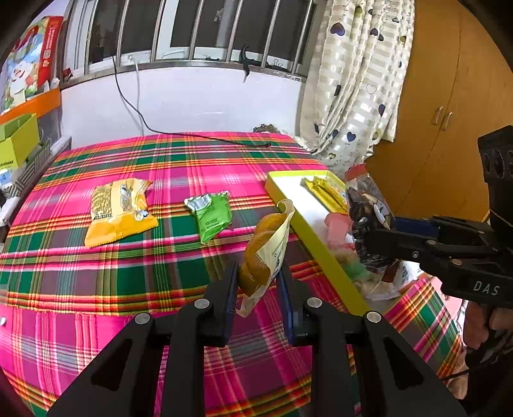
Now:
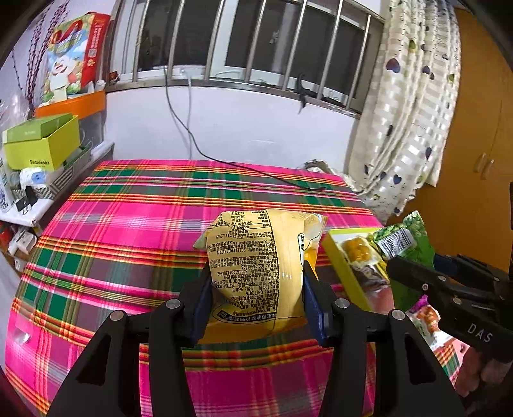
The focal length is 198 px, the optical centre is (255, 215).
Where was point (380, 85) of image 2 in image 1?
[324, 47]
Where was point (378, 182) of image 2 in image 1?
[331, 141]
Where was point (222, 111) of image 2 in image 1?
[168, 89]
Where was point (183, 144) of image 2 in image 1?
[135, 125]
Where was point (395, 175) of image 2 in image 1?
[348, 132]
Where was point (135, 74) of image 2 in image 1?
[86, 68]
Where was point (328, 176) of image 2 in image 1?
[276, 136]
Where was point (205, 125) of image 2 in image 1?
[154, 104]
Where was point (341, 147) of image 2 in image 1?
[290, 110]
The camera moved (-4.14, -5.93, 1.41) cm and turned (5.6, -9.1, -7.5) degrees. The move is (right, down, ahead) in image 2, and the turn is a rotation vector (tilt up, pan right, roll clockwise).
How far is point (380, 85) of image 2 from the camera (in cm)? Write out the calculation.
In image 1: (324, 47)
Lens distortion: too large to triangulate
Estimated depth ≈ 49.2 cm
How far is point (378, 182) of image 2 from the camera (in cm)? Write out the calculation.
In image 1: (331, 141)
Lens distortion: too large to triangulate
Estimated depth ≈ 77.1 cm
